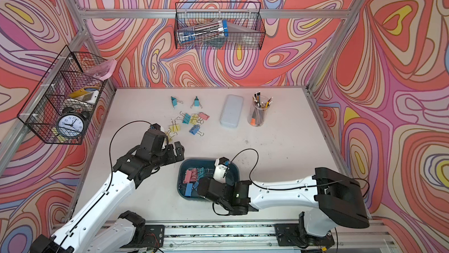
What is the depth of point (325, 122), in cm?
112.6
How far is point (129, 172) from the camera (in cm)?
52.4
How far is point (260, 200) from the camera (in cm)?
53.7
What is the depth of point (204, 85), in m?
1.255
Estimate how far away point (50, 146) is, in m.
0.767
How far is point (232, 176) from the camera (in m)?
0.880
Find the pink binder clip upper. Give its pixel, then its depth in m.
(205, 117), 1.079 m
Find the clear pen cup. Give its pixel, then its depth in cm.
(259, 105), 93.2 cm
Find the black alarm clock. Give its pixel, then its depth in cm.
(71, 124), 68.6 cm
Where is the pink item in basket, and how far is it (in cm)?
(102, 71), 78.6 cm
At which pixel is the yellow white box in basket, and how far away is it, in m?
(90, 95), 0.753 m
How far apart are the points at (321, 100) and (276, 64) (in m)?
0.334
